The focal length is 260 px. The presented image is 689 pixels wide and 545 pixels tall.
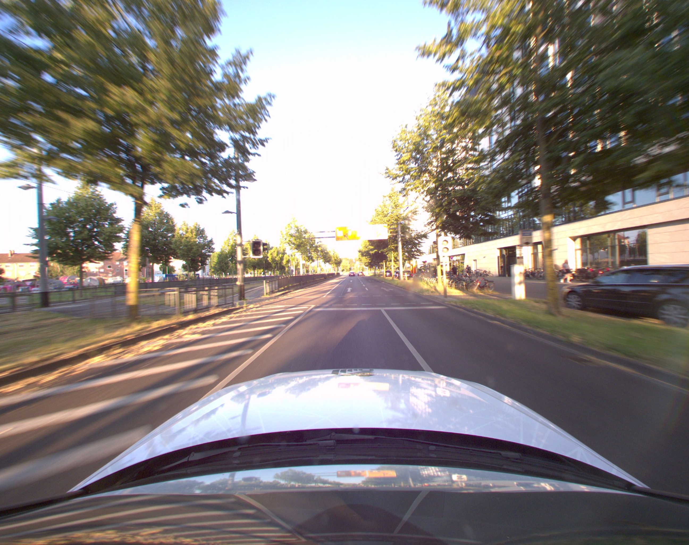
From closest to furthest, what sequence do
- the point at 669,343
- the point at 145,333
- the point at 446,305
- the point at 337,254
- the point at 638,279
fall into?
the point at 669,343
the point at 145,333
the point at 638,279
the point at 446,305
the point at 337,254

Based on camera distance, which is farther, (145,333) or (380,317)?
(380,317)

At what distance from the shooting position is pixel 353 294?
54.4 feet

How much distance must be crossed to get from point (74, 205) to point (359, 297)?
32528 millimetres

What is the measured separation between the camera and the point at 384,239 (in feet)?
122

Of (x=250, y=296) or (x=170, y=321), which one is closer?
(x=170, y=321)

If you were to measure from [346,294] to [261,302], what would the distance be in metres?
5.52

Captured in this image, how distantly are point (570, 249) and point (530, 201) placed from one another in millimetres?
18022

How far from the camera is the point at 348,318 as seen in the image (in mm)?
8283

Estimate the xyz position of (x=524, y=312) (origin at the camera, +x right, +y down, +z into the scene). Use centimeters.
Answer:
(476, 111, 700)

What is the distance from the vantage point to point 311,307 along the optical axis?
1102 cm

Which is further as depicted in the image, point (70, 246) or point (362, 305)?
point (70, 246)

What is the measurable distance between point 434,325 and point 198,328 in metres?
6.56

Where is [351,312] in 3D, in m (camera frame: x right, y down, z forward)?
(0.06, 1.52, 9.53)

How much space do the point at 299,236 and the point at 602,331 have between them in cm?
2352

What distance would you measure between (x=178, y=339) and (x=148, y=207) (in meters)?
4.74

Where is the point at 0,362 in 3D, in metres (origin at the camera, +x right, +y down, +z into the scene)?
(-5.52, 1.43, 4.08)

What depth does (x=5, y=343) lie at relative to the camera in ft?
18.9

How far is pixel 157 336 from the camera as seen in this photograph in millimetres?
6299

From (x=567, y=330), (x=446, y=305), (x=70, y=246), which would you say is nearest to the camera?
(x=567, y=330)

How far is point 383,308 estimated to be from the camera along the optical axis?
34.3ft

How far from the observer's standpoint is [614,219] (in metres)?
18.2

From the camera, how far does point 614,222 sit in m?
18.2
